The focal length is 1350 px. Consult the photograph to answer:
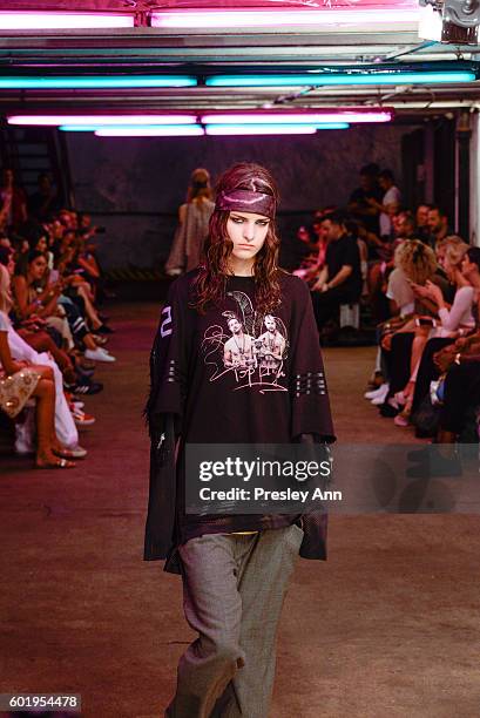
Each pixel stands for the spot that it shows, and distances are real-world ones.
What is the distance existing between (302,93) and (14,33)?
4541mm

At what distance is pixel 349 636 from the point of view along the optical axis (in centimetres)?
518

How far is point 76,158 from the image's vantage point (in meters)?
21.6

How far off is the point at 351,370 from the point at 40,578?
7.42 m

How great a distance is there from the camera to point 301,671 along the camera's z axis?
15.7ft

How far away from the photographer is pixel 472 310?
9.23 m

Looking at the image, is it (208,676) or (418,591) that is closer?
(208,676)

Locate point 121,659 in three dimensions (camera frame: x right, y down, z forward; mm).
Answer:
(-433, 1099, 4926)

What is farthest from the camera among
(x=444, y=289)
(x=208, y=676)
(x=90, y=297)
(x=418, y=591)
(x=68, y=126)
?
(x=90, y=297)

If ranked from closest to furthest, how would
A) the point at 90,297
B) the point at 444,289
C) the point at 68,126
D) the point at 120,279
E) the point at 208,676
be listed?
1. the point at 208,676
2. the point at 444,289
3. the point at 68,126
4. the point at 90,297
5. the point at 120,279

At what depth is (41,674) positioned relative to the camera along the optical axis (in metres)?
4.77

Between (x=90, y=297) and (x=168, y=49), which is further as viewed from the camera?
(x=90, y=297)

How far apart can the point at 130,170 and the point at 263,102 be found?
10780 mm

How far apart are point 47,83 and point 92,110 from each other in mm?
4558

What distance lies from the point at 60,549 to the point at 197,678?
126 inches

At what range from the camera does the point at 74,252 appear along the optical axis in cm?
1493

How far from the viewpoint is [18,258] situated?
1039 centimetres

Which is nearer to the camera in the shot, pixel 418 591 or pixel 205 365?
pixel 205 365

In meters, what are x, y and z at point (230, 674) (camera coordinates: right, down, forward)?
(-0.02, 0.81, 3.47)

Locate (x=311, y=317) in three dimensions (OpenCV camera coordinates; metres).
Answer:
(0.19, -0.11, 3.66)

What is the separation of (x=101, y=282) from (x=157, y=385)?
1629 centimetres

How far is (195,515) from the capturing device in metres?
3.51

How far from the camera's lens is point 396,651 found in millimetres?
4992
